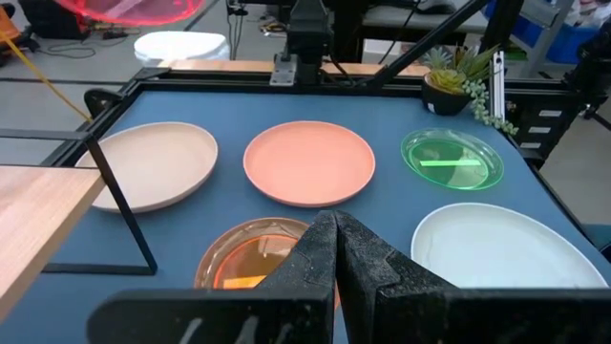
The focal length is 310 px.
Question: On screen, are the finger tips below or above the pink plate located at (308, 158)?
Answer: below

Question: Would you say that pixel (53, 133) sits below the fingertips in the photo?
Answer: no

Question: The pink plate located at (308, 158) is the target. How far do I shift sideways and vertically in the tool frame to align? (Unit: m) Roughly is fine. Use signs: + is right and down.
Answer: -0.01, 0.09

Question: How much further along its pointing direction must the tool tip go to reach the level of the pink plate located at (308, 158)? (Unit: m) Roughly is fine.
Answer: 0.38

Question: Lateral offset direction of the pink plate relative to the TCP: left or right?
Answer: left

